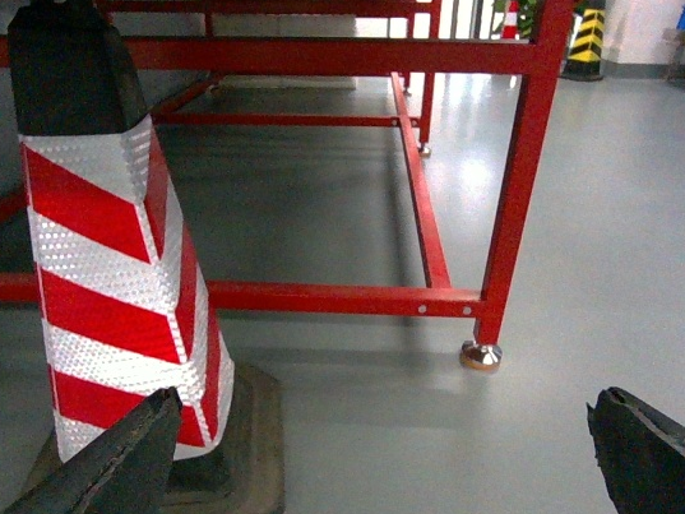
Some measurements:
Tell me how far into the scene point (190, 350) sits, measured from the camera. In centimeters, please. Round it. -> 62
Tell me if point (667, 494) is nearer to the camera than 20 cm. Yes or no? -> yes
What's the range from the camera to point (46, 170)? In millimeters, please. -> 505
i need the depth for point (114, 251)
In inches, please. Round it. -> 21
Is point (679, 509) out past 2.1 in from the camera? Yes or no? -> yes
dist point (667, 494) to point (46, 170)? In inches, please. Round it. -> 22
